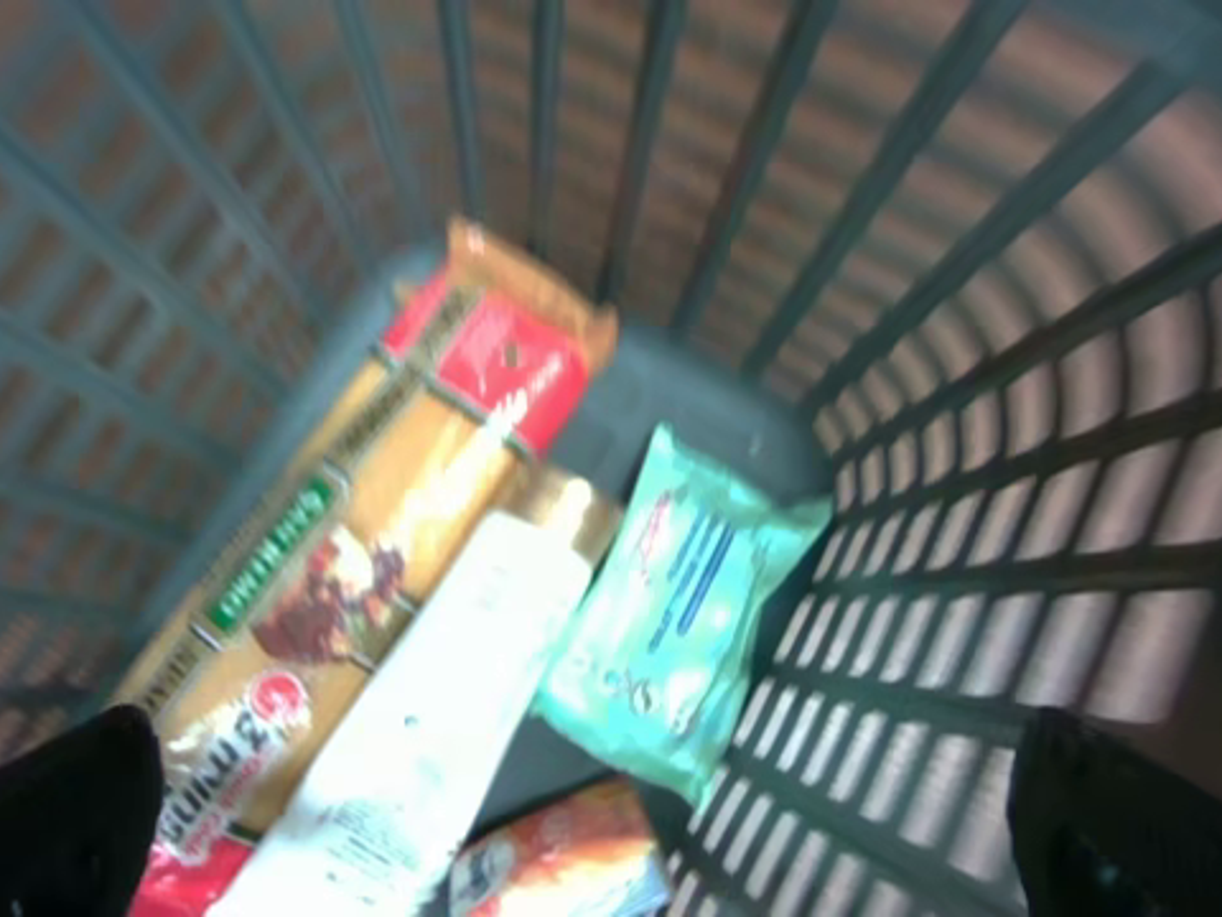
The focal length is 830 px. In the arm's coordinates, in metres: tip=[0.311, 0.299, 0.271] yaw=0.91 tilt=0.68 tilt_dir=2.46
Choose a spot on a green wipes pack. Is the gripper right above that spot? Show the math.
Green wipes pack: at (645, 689)
Where the gripper would land: (555, 678)
Error right in the picture ≈ 0.035 m
Error up in the picture ≈ -0.004 m
Picture right, in the arm's axes = (cos(yaw), sin(yaw)) = (cos(0.91), sin(0.91)) = (0.614, 0.790)
Picture up, in the arm's axes = (-sin(yaw), cos(yaw)) = (-0.790, 0.614)
Move = error right × picture right + error up × picture up = 0.035 × (0.614, 0.790) + (-0.004) × (-0.790, 0.614) = (0.025, 0.025) m
New position = tip + move = (0.311, 0.299) + (0.025, 0.025) = (0.336, 0.324) m
Distance to move = √(0.025² + 0.025²) = 0.035 m
Lined up (within 0.02 m)? 0.035 ≥ 0.02, so no
